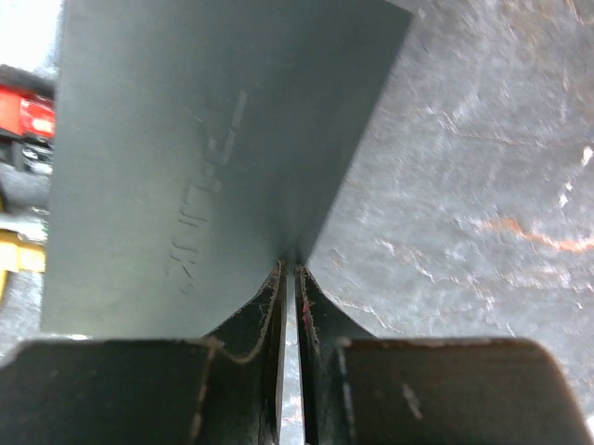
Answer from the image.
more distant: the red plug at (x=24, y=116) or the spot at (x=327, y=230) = the spot at (x=327, y=230)
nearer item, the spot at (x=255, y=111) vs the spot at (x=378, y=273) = the spot at (x=255, y=111)
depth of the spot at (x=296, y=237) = 5.9 in
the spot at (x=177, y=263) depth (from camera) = 5.7 in
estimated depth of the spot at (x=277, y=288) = 4.6 in
